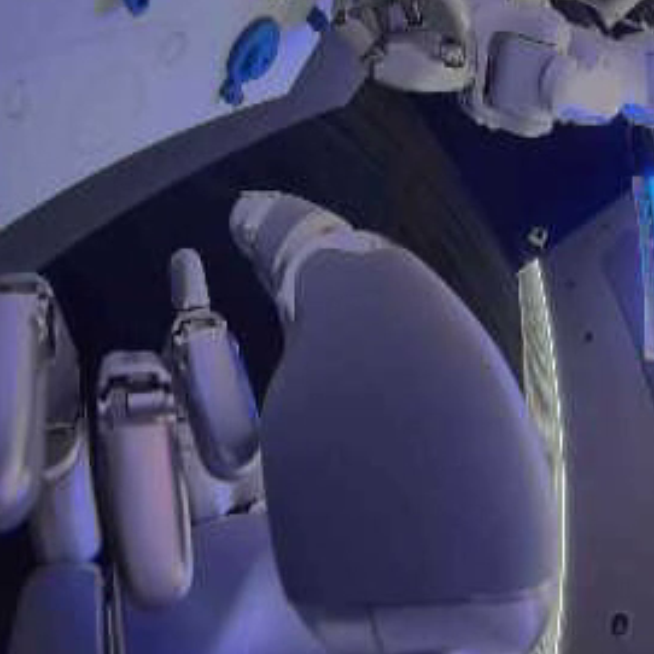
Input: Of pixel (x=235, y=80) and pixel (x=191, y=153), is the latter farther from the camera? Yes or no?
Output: Yes.
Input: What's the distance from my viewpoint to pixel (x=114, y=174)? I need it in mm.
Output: About 243 mm.
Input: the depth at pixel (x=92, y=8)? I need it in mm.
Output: About 102 mm.
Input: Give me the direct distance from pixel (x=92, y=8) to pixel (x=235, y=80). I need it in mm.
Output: About 178 mm.
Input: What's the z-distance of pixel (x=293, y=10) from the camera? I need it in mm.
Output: About 266 mm.
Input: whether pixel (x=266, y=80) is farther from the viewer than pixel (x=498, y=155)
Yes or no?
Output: No.
